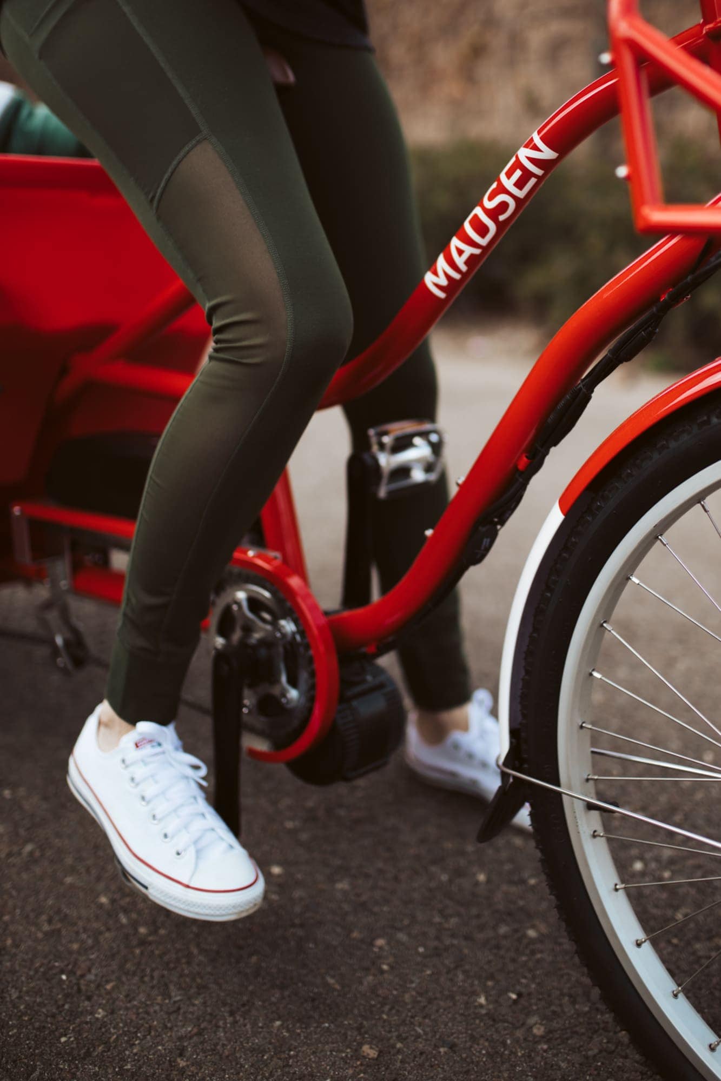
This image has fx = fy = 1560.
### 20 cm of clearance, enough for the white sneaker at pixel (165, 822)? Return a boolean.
True

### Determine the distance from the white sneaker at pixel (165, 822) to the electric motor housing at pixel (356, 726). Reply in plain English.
About 21 cm, straight-line.

